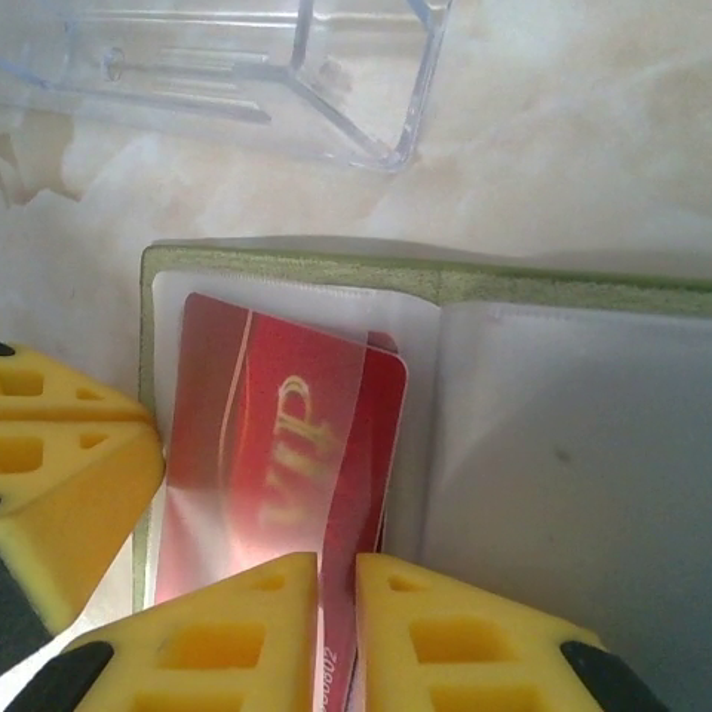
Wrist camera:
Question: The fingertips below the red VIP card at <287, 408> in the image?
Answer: yes

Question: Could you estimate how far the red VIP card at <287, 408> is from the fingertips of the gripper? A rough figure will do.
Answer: 3 cm

